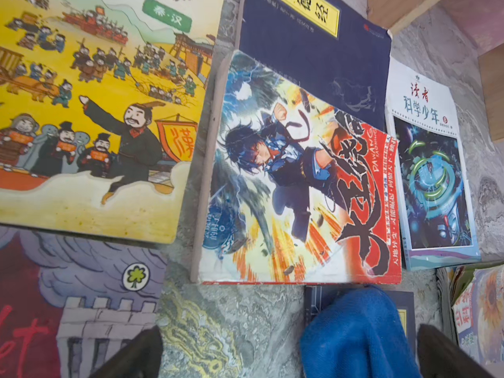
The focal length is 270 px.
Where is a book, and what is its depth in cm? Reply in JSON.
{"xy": [298, 207], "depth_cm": 20.8}
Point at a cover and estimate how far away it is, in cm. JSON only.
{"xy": [301, 31], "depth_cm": 25.7}
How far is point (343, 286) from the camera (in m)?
0.23
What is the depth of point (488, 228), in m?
0.46
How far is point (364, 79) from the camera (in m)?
0.30
